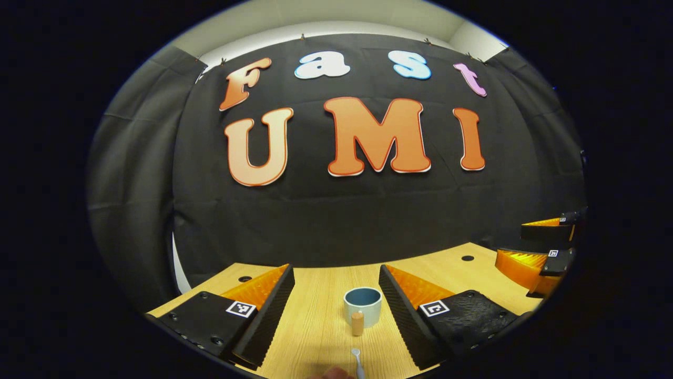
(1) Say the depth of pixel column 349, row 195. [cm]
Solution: 56.8 cm from the camera.
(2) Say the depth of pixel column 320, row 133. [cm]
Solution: 53.9 cm from the camera.
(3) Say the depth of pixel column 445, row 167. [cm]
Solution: 53.6 cm from the camera.
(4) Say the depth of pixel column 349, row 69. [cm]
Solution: 49.4 cm from the camera.
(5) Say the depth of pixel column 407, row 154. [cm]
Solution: 53.1 cm from the camera.
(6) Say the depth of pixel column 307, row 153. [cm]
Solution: 55.0 cm from the camera.
